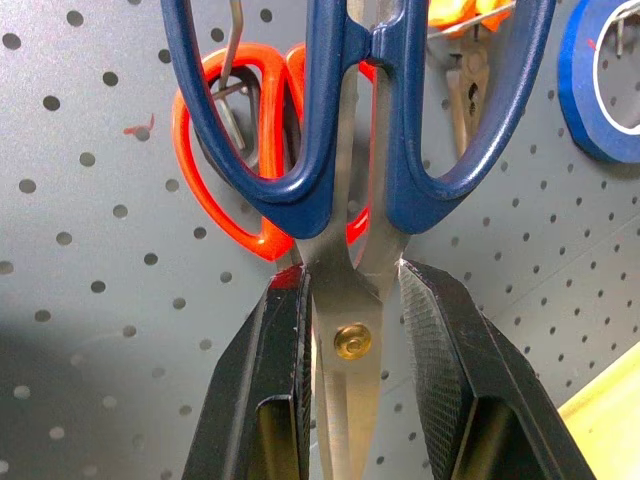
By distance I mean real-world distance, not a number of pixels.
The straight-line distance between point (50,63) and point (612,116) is 30.8 cm.
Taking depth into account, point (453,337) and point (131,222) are 14.7 cm apart.
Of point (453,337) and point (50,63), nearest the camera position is point (453,337).
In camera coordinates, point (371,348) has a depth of 11.0 cm.
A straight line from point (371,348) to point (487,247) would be 15.4 cm long.
